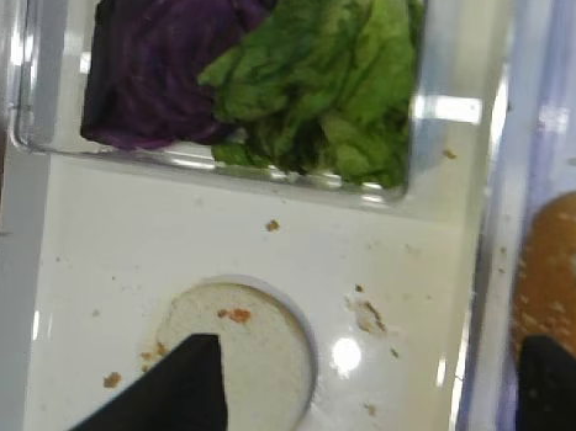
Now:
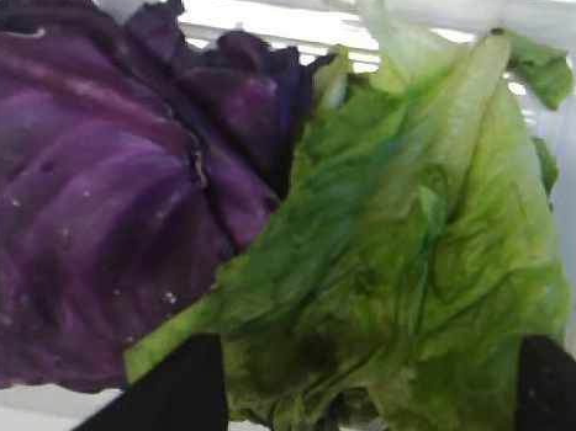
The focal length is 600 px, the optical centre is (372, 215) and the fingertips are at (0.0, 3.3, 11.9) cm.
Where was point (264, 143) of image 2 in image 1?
out of view
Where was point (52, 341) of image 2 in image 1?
[161, 93]
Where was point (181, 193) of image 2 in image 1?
[225, 12]
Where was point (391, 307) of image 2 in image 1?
[330, 75]
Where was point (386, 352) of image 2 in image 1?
[327, 92]
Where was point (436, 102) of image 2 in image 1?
out of view
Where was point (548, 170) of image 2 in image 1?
[416, 10]
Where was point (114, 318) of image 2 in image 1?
[192, 77]
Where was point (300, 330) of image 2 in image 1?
[283, 84]
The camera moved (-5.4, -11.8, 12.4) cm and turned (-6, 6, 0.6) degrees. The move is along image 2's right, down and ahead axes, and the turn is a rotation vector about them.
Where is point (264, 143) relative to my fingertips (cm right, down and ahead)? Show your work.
Same point in image 1: out of view, so can't triangulate
Estimated depth: about 14.1 cm
Right of the camera = (x - centre x) * depth / focal length = (264 - 372) * 14.1 / 600 = -2.5 cm
Down from the camera = (y - centre y) * depth / focal length = (143 - 215) * 14.1 / 600 = -1.7 cm
Offset = (right, down, depth) - fingertips = (-2.5, -1.7, 14.1) - (0.0, 3.3, 11.9) = (-2.5, -5.0, 2.2) cm
Is that point where the fingertips would close? no
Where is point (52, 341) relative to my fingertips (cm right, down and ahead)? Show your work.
Same point in image 1: (161, 93)
Lens distortion: small
Without the rotation = (161, 93) rotated by (6, -6, -0.6) degrees = (78, 21)
Shift in y = 21 - 341 = -320 px
Pixels from centre = 21 - 215 = -194 px
Depth = (focal length * move down - pixels from centre * move ahead) / shift = (600 * (-11.8) - (-194) * 12.4) / (-320) = (-7080 - (-2405.6)) / (-320) = -4674.4 / (-320) = 14.6 cm
Right of the camera = (x - centre x) * depth / focal length = (52 - 372) * 14.6 / 600 = -7.8 cm
Down from the camera = (y - centre y) * depth / focal length = (341 - 215) * 14.6 / 600 = 3.1 cm
Offset = (right, down, depth) - fingertips = (-7.8, 3.1, 14.6) - (0.0, 3.3, 11.9) = (-7.8, -0.2, 2.7) cm
Is that point where the fingertips would close? no
